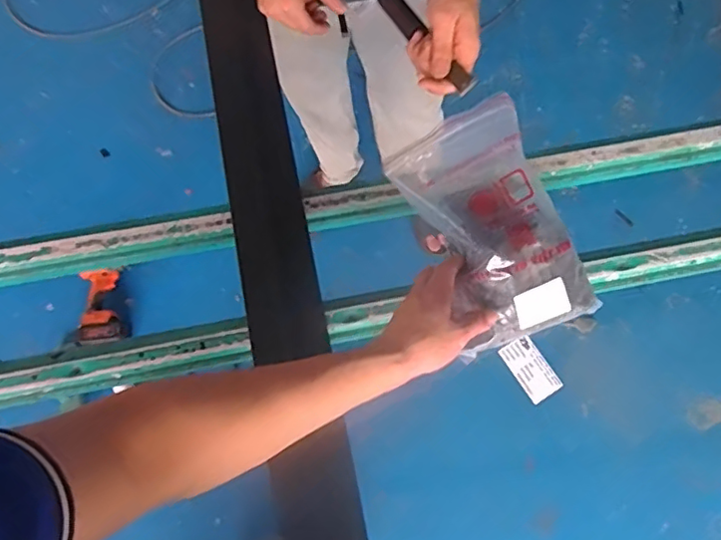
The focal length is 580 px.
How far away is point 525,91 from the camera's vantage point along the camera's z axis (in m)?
1.757

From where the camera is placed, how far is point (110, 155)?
1.740 meters

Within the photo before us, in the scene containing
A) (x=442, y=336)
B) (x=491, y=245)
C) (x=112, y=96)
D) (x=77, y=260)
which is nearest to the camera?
(x=442, y=336)

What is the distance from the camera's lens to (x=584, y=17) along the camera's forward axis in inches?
75.92

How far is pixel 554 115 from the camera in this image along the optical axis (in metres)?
1.757

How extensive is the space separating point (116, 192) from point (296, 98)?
82.3 centimetres

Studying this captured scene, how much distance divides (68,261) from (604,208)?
57.84 inches

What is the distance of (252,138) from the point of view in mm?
712

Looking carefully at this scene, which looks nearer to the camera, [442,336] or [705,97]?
[442,336]

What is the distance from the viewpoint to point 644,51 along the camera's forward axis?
1970 mm

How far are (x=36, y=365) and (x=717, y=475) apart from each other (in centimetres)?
154.1

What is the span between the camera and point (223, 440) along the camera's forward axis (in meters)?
0.445

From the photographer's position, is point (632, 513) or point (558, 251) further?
point (632, 513)

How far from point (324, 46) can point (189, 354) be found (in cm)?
70.6

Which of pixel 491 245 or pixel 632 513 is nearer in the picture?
pixel 491 245

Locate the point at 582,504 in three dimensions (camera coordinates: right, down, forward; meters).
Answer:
(0.595, 0.628, 1.546)

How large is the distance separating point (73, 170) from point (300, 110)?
882mm

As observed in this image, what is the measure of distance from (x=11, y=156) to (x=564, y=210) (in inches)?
64.44

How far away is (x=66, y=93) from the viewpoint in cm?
178.5

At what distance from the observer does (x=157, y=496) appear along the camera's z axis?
1.365 feet

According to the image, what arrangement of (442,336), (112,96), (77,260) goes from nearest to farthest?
(442,336), (77,260), (112,96)

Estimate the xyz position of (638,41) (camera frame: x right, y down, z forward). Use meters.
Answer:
(0.948, -0.779, 1.966)

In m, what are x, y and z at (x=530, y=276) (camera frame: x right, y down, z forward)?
(0.178, 0.007, 0.605)
